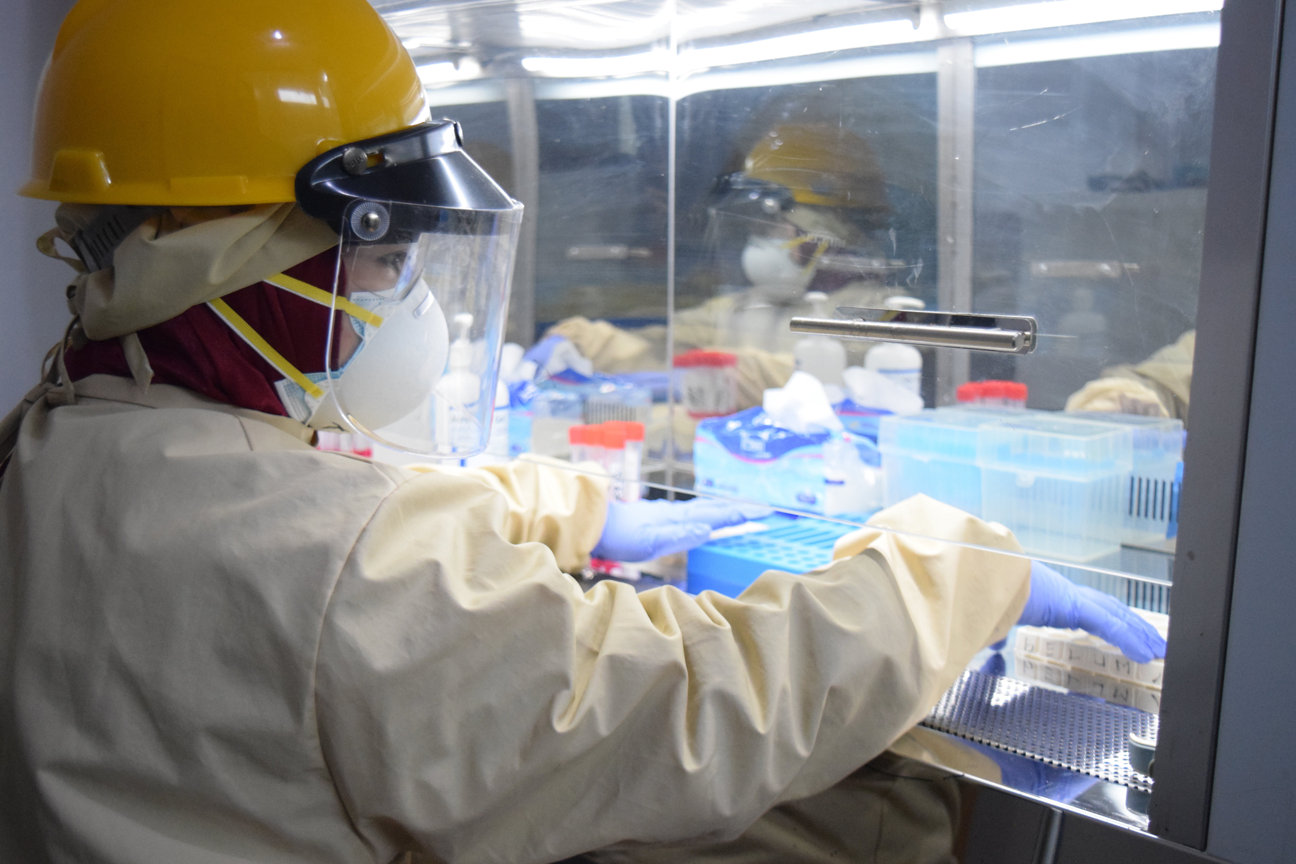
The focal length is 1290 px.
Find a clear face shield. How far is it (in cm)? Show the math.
Position in the image: (419, 316)
Endpoints: (398, 448), (450, 148)
Span in the image = √((450 - 398)² + (448 - 148)²) = 304 px
Real span ≈ 24.3 cm
Depth = focal length × real span / span in the image = 1290 × 24.3 / 304 = 103.1 cm
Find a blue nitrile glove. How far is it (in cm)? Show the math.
Position in the image: (666, 526)
Endpoints: (599, 539), (769, 508)
Span in the image = √((769 - 599)² + (539 - 508)²) = 173 px
Real span ≈ 17.7 cm
Depth = focal length × real span / span in the image = 1290 × 17.7 / 173 = 132.0 cm
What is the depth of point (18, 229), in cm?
160.4
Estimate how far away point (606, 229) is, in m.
1.326
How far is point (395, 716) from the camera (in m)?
0.811
